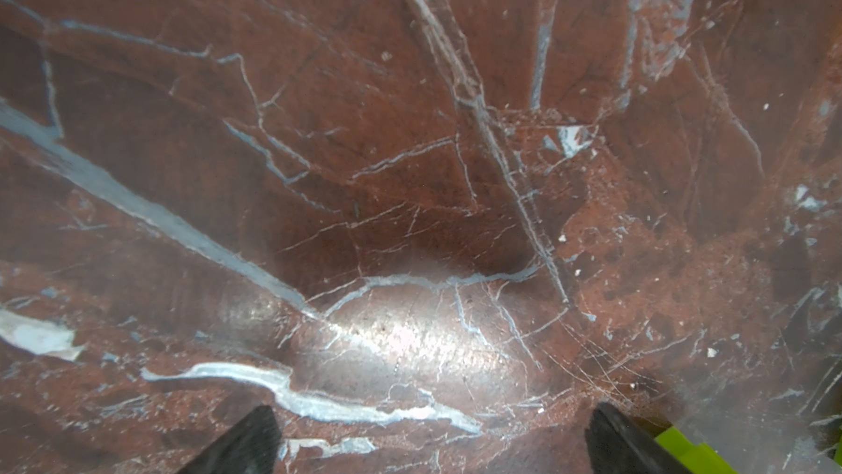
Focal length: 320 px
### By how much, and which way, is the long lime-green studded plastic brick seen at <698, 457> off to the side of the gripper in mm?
Right: 112 millimeters

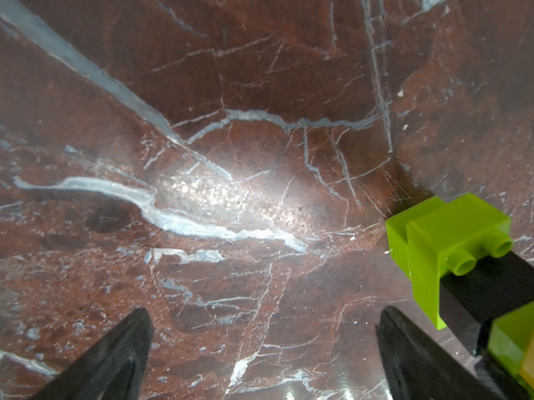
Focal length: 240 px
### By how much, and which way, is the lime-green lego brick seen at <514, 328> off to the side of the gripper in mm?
Right: 80 millimeters

